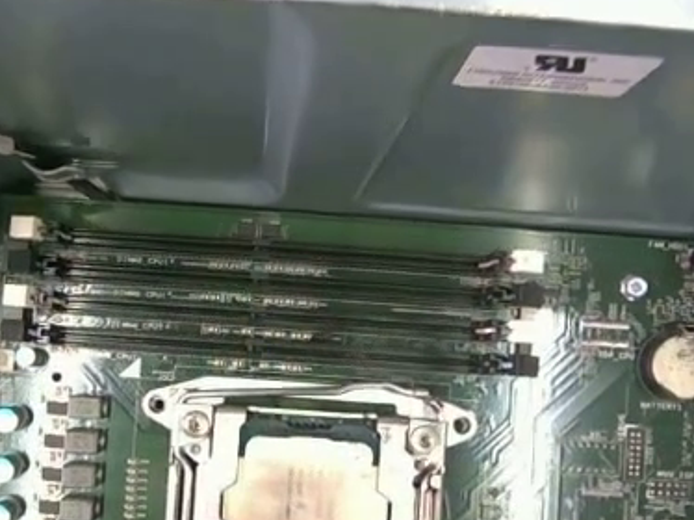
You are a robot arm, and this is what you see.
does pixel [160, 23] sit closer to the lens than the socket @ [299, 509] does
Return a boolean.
true
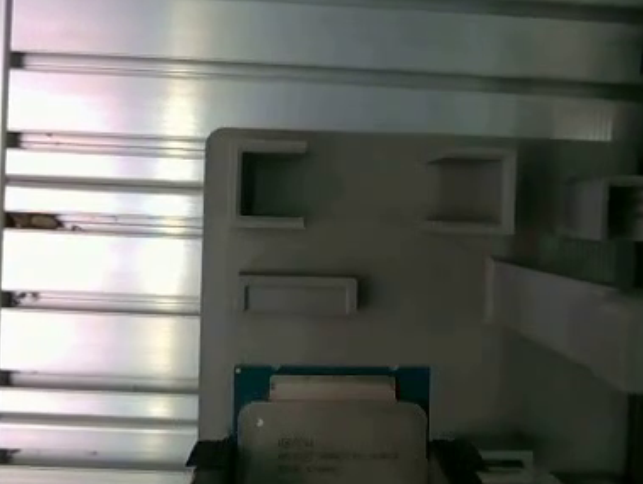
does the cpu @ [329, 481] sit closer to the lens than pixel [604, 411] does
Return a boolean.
true
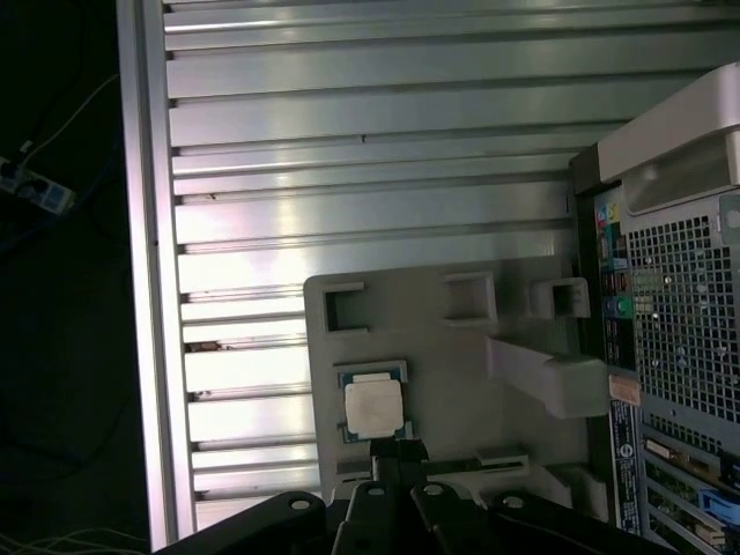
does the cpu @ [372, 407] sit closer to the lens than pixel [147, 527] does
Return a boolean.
true
